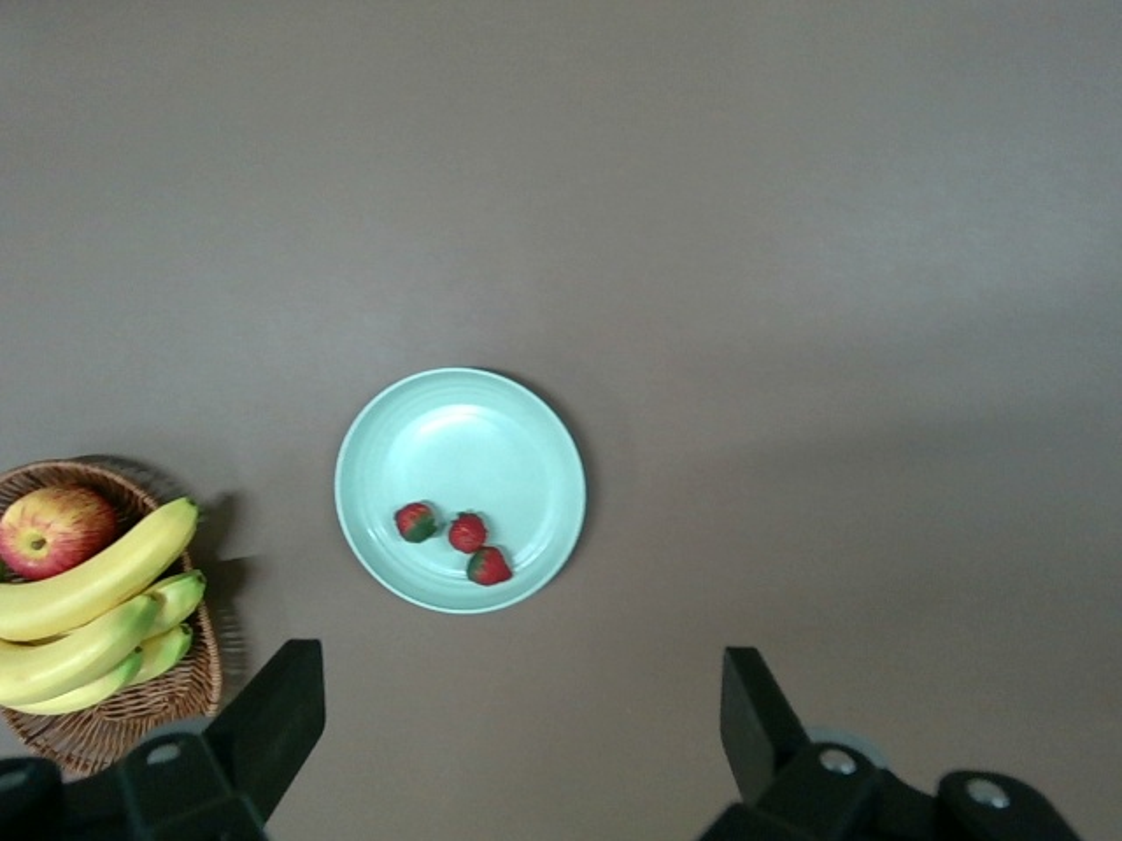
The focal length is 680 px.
Query: I'd like to know the width of the plate.
1) 41cm 2) 20cm
Result: 2
